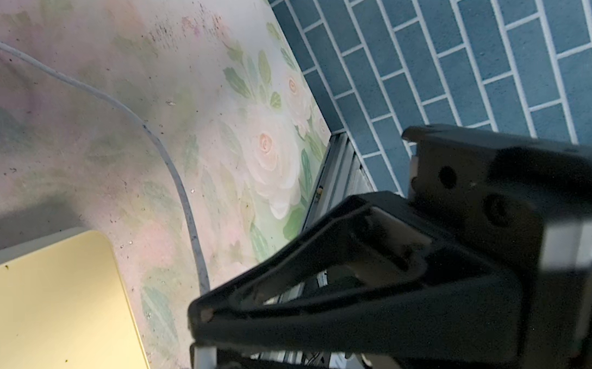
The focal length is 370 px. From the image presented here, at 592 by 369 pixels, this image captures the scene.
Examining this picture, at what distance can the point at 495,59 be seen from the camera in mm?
596

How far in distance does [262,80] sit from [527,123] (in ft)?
1.337

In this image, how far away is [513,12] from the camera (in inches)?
22.04

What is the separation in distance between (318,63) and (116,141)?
46.0 centimetres

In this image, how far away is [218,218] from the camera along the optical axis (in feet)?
1.113

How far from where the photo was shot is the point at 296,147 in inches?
20.90

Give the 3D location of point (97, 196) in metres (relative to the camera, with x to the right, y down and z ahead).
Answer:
(-0.136, 0.009, 0.227)

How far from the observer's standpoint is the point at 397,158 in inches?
27.90

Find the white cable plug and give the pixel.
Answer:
(206, 364)

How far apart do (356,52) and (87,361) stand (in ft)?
1.873

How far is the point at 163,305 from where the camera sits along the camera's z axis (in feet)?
0.856

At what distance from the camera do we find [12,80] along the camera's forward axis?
0.186 metres

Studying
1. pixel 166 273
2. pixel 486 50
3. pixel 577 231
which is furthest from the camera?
pixel 486 50

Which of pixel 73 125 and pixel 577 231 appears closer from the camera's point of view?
pixel 577 231

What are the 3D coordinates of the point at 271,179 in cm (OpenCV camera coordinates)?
(-3.4, -0.5, 44.3)

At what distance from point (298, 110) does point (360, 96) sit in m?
0.141

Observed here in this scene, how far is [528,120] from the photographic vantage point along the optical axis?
637 millimetres

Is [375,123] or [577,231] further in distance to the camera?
[375,123]
